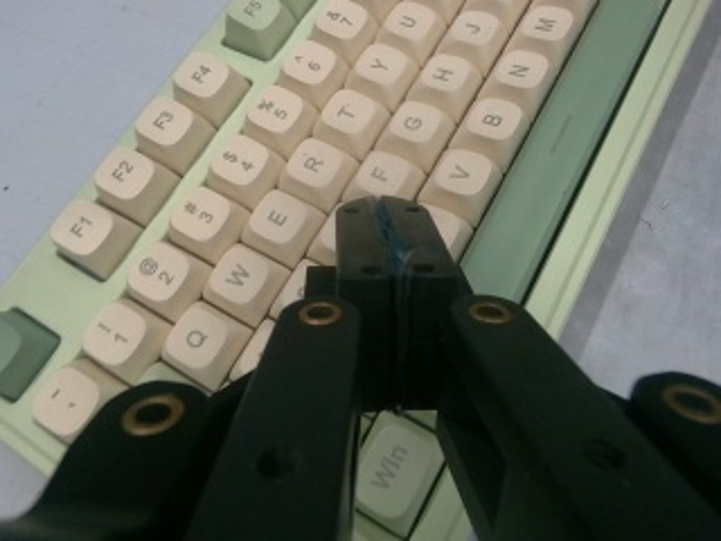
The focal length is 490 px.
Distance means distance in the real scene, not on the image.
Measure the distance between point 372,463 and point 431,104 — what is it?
0.10 meters

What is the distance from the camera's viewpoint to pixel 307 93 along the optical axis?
0.474ft

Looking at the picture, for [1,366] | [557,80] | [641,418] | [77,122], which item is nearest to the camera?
[641,418]

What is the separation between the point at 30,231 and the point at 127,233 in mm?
77

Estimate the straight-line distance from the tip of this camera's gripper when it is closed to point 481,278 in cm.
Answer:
2.9

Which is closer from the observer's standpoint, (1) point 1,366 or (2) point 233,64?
(1) point 1,366

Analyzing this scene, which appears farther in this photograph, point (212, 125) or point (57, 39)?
point (57, 39)

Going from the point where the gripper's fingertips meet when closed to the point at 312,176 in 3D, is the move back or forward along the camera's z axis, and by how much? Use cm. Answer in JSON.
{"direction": "forward", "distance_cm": 2.7}

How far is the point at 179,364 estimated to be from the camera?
0.12 m

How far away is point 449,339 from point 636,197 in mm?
106

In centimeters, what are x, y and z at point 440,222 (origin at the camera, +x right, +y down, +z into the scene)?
(2.0, -1.2, 12.5)

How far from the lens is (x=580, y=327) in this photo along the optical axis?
139 mm

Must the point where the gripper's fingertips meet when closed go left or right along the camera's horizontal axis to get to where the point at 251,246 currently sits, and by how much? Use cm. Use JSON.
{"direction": "left", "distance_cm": 3.3}

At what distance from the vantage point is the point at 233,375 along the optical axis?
4.71 inches

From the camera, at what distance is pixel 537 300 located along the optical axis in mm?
122

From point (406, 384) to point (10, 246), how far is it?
171 millimetres

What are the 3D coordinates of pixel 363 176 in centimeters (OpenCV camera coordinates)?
(0.1, -2.5, 13.3)

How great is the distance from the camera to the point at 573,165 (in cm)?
12.7

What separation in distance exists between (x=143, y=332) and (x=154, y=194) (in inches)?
1.62

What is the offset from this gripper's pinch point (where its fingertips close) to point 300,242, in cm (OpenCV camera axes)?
(-1.9, -0.3, 2.3)

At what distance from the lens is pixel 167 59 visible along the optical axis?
20.7 cm

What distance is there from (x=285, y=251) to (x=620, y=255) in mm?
98

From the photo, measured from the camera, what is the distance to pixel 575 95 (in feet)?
0.44

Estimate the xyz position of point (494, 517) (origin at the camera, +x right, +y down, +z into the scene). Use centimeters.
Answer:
(1.8, 3.4, 6.7)

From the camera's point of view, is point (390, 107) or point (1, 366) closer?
point (1, 366)

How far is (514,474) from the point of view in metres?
0.06

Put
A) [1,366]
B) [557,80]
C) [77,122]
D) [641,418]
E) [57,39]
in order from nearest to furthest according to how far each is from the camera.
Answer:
1. [641,418]
2. [1,366]
3. [557,80]
4. [77,122]
5. [57,39]
